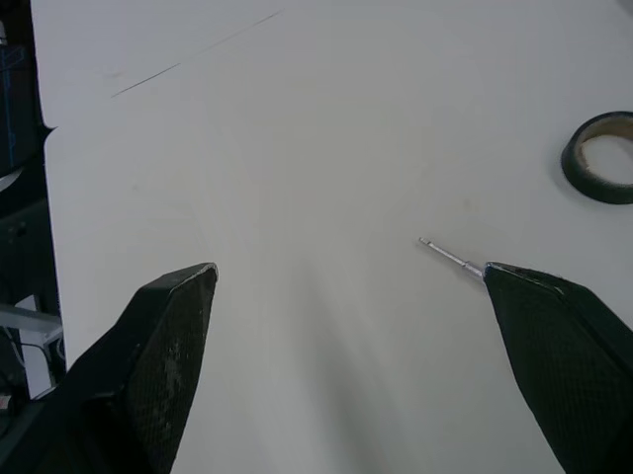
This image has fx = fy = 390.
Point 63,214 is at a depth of 25.7 centimetres.
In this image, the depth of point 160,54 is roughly 29.9 centimetres.
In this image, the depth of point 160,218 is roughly 23.2 centimetres.
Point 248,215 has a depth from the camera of 21.5 centimetres.
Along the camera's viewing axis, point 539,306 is 7.6 centimetres out.
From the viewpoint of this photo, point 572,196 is 17.6 centimetres away.
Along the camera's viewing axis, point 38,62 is 34.0 centimetres out.
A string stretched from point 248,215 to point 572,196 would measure 16.0 centimetres.
